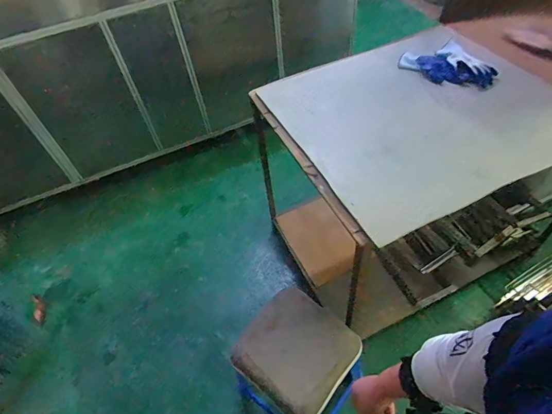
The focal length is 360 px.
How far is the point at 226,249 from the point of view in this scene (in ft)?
5.875

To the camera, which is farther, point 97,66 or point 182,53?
point 182,53

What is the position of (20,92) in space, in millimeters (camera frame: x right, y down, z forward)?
(-1163, -520, 1660)

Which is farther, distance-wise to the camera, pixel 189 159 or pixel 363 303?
pixel 189 159

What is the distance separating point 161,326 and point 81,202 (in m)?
1.031

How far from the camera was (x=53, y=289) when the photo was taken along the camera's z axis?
5.671ft

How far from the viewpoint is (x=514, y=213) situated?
1.501 metres

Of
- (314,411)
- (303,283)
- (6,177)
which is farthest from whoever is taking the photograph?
(6,177)

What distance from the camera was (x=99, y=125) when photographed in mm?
1941

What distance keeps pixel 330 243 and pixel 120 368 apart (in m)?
1.055

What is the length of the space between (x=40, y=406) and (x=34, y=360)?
16.7 cm

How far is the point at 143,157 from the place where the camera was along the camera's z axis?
2.053 metres

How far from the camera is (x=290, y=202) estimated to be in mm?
1814

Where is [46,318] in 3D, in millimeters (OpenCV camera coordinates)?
(-1021, 497, 1618)

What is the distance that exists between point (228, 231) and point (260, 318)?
779 millimetres

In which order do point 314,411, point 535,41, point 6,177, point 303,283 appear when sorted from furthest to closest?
point 6,177, point 303,283, point 535,41, point 314,411

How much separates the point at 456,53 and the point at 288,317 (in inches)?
41.70

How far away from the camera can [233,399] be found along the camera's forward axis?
143.4 centimetres

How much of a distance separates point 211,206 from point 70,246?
0.874 meters

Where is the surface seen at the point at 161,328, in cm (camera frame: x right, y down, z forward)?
(-50.6, 53.8, 160.8)

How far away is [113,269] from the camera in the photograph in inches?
67.66

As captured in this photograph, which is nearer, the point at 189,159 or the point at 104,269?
the point at 104,269

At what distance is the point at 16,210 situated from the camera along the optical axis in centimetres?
202.1
